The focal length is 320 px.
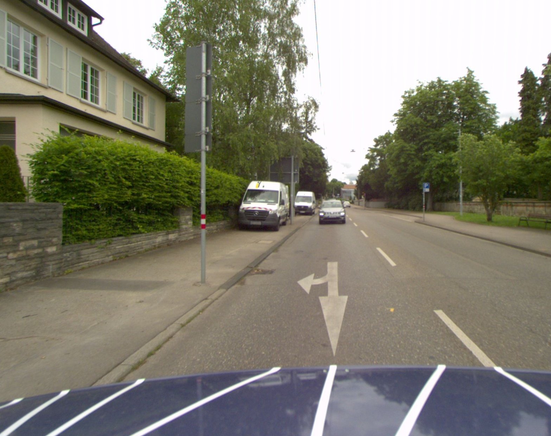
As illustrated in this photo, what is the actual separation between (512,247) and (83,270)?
1383 centimetres

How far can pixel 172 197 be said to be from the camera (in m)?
10.7

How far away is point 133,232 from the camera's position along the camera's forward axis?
959 centimetres

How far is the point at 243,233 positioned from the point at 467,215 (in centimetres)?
2781

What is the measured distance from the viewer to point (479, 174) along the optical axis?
61.8 feet

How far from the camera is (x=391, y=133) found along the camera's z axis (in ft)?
208

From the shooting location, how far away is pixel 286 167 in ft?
69.9

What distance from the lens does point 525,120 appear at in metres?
34.4

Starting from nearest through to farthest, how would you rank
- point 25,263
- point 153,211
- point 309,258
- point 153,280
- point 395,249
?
1. point 25,263
2. point 153,280
3. point 309,258
4. point 153,211
5. point 395,249

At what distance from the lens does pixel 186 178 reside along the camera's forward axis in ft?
37.5

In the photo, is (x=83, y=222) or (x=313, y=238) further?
(x=313, y=238)

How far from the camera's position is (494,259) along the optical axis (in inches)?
368

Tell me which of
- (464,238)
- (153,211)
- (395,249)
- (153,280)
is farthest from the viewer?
(464,238)

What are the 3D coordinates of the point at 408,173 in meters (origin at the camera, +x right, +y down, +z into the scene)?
(17.20, -5.70, 38.47)

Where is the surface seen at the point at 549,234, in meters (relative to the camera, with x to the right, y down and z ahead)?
(14.46, 0.93, 14.58)

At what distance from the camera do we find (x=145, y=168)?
29.7 ft

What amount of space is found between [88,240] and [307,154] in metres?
55.7

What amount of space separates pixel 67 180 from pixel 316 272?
5.37m

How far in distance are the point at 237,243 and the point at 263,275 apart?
508 cm

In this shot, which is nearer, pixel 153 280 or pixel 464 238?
pixel 153 280

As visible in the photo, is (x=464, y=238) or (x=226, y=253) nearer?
(x=226, y=253)

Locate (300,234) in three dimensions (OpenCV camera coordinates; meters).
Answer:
(1.43, 0.84, 16.11)

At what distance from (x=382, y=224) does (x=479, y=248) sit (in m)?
12.7
